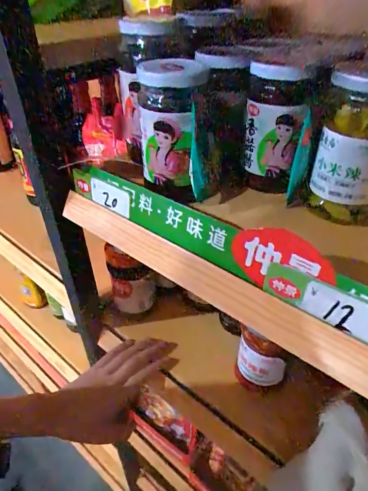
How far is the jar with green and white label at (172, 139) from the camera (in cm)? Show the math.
Edges: (176, 58), (176, 201)
Physical size: about 12.4 cm
Size in pixels = 201 - 58 = 143 px
Focal length: about 350 px
Distance = focal length * physical size / size in pixels = 350 * 12.4 / 143 = 30.3 cm
